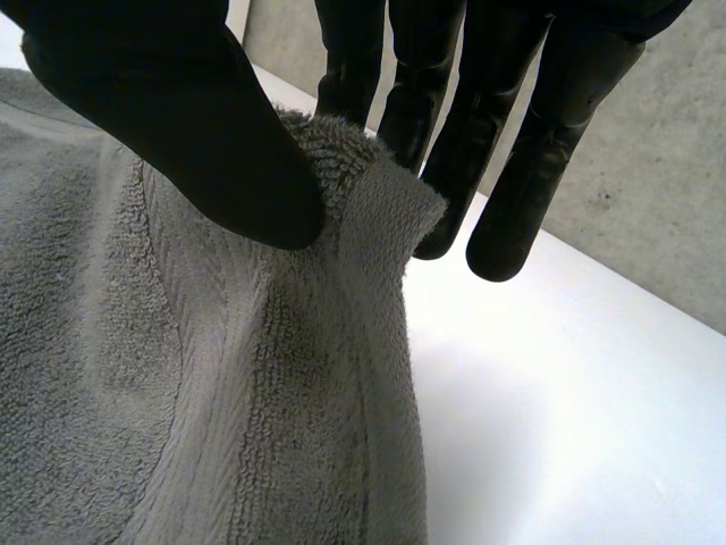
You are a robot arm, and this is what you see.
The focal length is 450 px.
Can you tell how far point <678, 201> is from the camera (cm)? 52.4
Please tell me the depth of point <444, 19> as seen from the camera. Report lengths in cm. 12.1
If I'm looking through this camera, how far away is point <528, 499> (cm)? 22.2
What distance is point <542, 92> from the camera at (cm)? 10.9
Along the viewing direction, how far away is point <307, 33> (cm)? 83.9
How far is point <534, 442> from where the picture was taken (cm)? 25.4
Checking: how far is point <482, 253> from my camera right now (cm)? 11.5
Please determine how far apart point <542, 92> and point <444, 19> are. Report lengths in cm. 3.5
